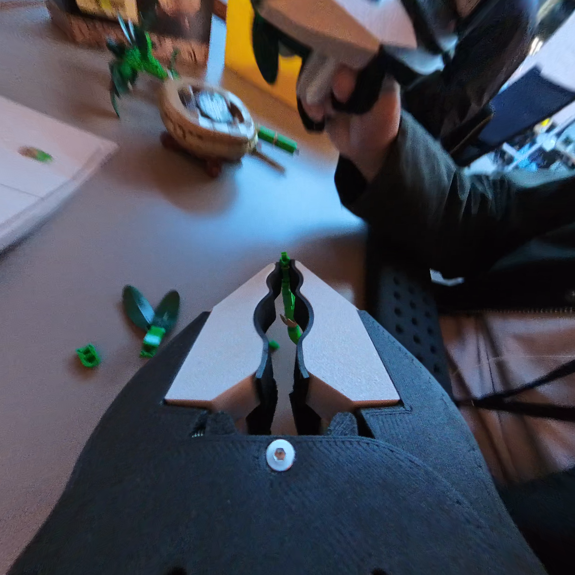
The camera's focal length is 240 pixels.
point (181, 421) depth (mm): 60
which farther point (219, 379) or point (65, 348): point (65, 348)
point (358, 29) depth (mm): 118
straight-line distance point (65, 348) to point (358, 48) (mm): 235
